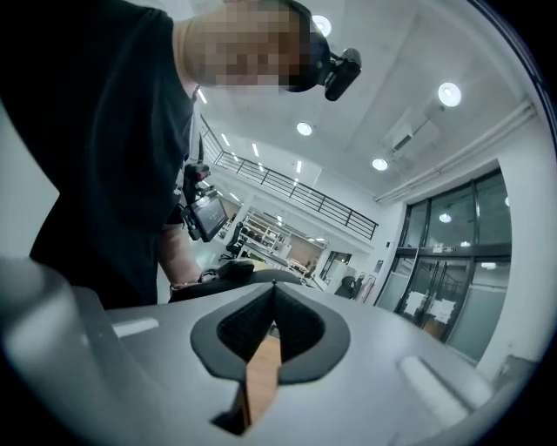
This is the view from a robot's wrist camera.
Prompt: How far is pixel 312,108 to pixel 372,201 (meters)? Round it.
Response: 4.2 meters.

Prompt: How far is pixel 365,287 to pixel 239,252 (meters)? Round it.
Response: 4.0 meters.

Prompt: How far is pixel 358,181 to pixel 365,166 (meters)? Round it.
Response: 0.7 meters.

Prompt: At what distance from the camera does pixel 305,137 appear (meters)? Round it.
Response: 4.7 meters.

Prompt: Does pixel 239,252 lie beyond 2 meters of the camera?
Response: Yes.

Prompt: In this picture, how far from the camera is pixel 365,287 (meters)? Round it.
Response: 3.4 meters.

